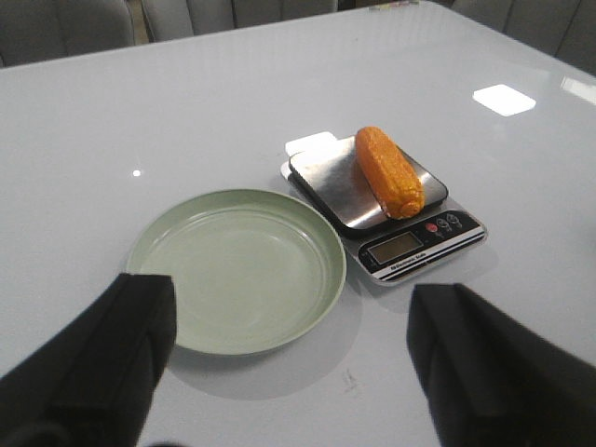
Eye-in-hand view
Which side of the photo is the scale at <394, 250> on, right or left?
[A] right [B] left
Answer: [A]
To hold on to the part of the scale at <394, 250> with a single half-width crop, which side should I cut away, left or right?
[A] left [B] right
Answer: [A]
If this photo were flipped left-to-right, on which side would the corn at <394, 182> appear, right or left?
[A] right [B] left
Answer: [B]
